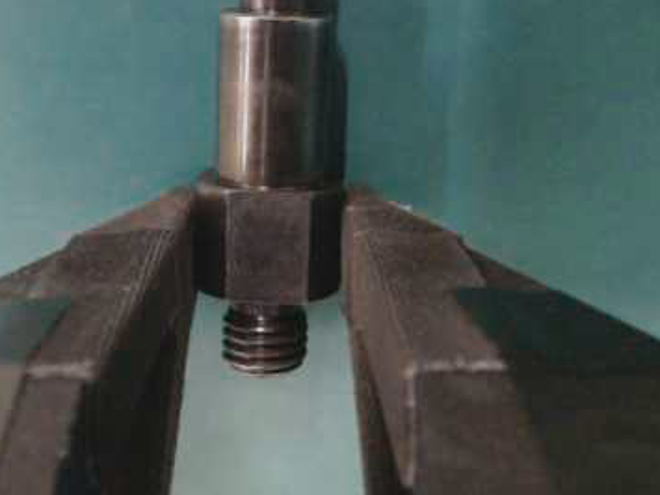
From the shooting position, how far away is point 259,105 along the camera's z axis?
0.159 meters

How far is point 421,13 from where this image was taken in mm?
157

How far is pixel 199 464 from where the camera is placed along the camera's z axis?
0.575 ft

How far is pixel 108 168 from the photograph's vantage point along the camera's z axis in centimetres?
16.2

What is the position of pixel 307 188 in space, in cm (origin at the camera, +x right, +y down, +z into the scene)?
(-0.3, -0.8, 16.0)

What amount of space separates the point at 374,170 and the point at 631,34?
3.8cm

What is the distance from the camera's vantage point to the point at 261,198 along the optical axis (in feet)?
0.519

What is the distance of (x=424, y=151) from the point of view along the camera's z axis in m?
0.163

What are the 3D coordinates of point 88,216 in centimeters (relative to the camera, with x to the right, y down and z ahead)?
(-3.3, -0.4, 16.4)

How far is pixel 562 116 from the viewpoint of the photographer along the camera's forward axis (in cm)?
16.4

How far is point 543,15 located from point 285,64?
3.5cm

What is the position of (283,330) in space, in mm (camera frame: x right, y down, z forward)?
(-6, 11, 164)

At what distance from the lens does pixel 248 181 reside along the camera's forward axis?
0.160 m

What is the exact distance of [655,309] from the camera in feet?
0.574

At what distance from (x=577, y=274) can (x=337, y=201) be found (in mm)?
37

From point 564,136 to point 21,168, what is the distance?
7.4 cm

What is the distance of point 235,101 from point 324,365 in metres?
0.039
